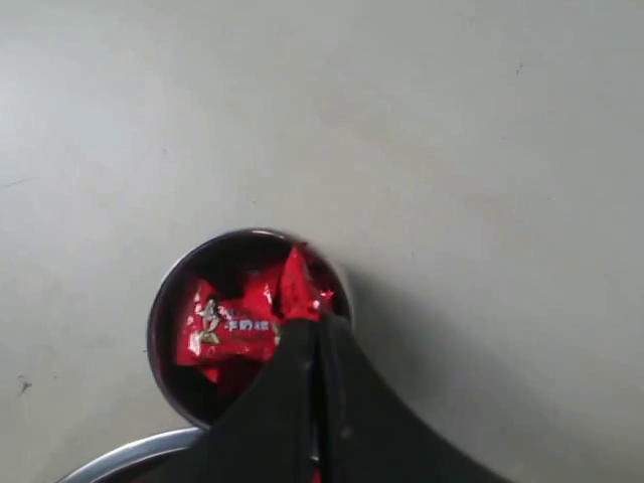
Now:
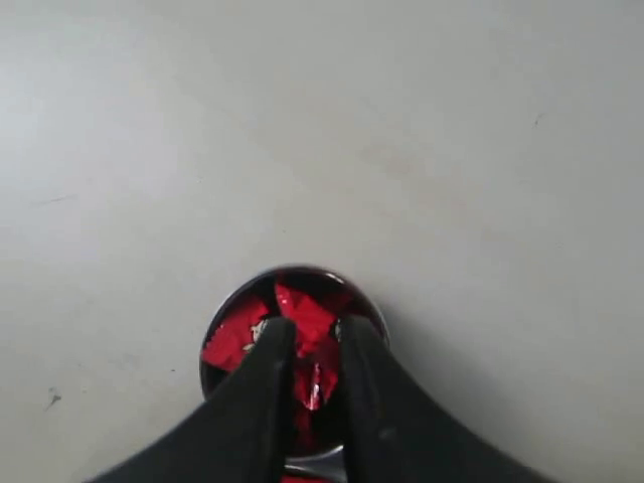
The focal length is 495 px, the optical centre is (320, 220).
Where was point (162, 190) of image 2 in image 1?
[126, 165]
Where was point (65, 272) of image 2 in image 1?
[30, 255]
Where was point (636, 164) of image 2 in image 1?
[630, 110]
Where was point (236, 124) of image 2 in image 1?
[201, 91]
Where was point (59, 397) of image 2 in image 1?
[30, 385]
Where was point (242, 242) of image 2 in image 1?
[211, 215]
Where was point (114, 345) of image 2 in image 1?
[83, 328]
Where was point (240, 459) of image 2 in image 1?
on the gripper
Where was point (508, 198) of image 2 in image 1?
[492, 154]
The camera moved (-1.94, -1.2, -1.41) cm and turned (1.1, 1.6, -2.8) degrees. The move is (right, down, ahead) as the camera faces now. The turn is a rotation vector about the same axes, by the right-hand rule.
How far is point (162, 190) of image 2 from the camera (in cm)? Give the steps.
In image 1: (126, 165)
Lens distortion: small
Corrected for the turn = (126, 165) rotated by (-1.1, -1.6, 2.8) degrees = (113, 164)
Shift in x = 113 - 162 = -49 px
Pixels from centre = 113 - 320 = -207 px
Depth = (focal length * move right - pixels from centre * move ahead) / shift = (495 * (-1.94) - (-207) * (-1.41)) / (-49) = (-960.3 - 291.87) / (-49) = -1252.17 / (-49) = 25.6 cm
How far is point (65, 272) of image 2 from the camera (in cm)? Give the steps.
In image 1: (30, 255)
Lens distortion: small
Corrected for the turn = (30, 255) rotated by (-1.1, -1.6, 2.8) degrees = (9, 250)
Shift in x = 9 - 65 = -56 px
Pixels from centre = 9 - 320 = -311 px
Depth = (focal length * move right - pixels from centre * move ahead) / shift = (495 * (-1.94) - (-311) * (-1.41)) / (-56) = (-960.3 - 438.51) / (-56) = -1398.81 / (-56) = 25.0 cm
